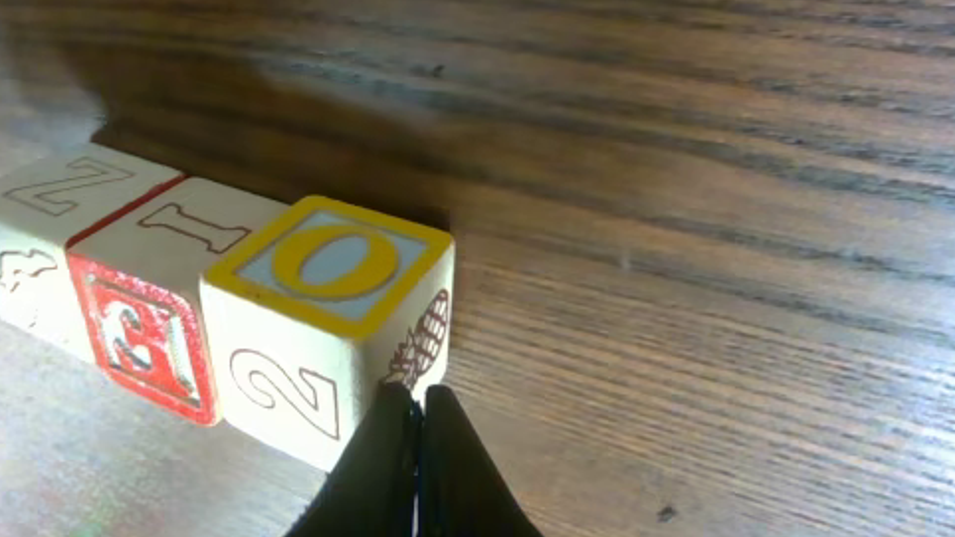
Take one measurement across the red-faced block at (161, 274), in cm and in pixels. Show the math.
Real size ≈ 4.0 cm
Edges: (126, 386), (193, 179)
Apparent size = sqrt((193 - 126)^2 + (386 - 179)^2) = 218 px
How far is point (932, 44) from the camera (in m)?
0.07
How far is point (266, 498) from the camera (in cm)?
17.9
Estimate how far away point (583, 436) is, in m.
0.12
